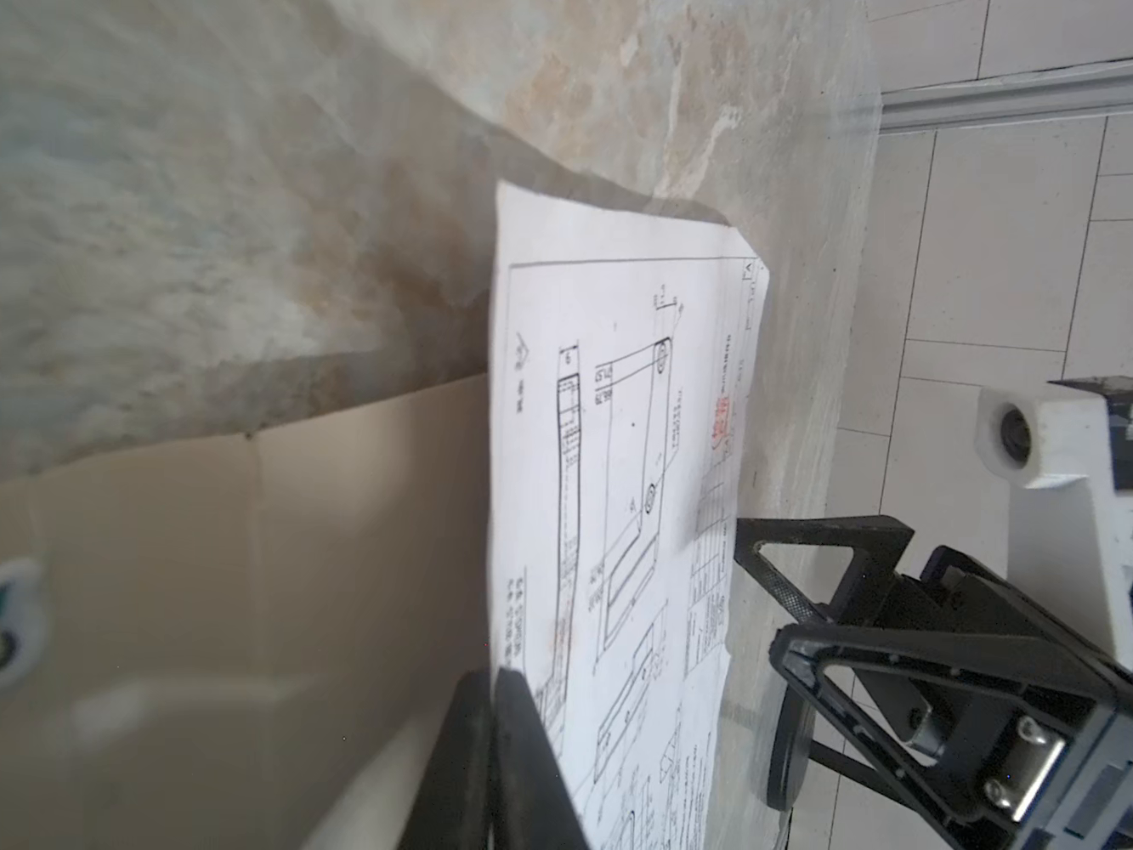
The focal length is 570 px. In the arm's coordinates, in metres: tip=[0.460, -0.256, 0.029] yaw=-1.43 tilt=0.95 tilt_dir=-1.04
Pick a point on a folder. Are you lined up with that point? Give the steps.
Folder: pixel (232, 536)
Where the gripper would land, going straight down: (423, 661)
Gap right in the picture ≈ -0.034 m
Gap up in the picture ≈ 0.034 m
Picture right, in the arm's axes = (cos(yaw), sin(yaw)) = (cos(-1.43), sin(-1.43)) = (0.140, -0.990)
Picture up, in the arm's axes = (-sin(yaw), cos(yaw)) = (0.990, 0.140)
Move = gap right * picture right + gap up * picture up = -0.034 * (0.140, -0.990) + 0.034 * (0.990, 0.140) = (0.029, 0.038) m
Target = tip + move = (0.460, -0.256) + (0.029, 0.038) = (0.489, -0.218) m
Distance to move = sqrt(0.029^2 + 0.038^2) = 0.048 m
Lined up (within 0.02 m)? 0.048 >= 0.02, so no
